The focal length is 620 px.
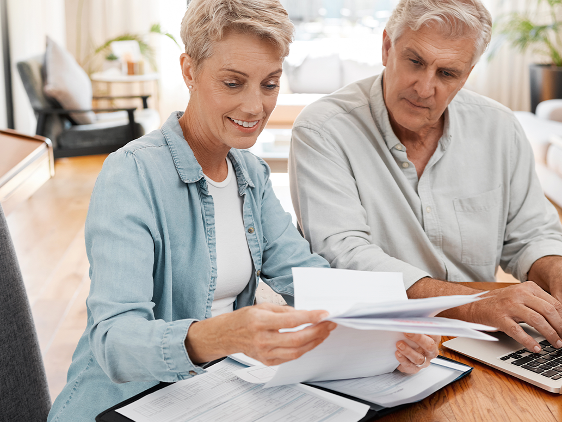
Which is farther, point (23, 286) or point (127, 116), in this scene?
point (127, 116)

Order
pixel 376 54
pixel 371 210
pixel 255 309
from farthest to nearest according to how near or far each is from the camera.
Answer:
1. pixel 376 54
2. pixel 371 210
3. pixel 255 309

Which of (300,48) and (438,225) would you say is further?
(300,48)

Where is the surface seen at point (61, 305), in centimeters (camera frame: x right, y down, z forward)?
(-97, 42, 281)

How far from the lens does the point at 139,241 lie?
0.93m

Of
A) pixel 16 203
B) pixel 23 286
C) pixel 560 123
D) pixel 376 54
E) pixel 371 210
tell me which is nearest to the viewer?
pixel 23 286

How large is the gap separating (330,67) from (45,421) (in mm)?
5269

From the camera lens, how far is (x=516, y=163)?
152cm

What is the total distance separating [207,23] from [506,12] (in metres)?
6.14

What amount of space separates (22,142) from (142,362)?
1.96 meters

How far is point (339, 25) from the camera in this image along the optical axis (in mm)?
6753

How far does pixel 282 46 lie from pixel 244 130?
0.16m

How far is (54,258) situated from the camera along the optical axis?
337 cm

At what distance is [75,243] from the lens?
3602mm

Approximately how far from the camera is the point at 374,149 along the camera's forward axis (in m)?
1.46

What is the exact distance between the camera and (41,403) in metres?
1.09

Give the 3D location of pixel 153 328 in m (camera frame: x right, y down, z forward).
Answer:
(-0.17, 0.15, 0.82)

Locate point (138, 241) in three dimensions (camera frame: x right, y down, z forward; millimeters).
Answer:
(-209, 45, 925)

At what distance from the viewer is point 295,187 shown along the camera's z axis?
1458 millimetres

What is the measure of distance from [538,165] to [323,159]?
336 centimetres

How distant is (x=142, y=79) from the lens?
5.70 metres

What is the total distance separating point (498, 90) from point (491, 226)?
18.2ft

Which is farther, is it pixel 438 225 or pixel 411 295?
pixel 438 225
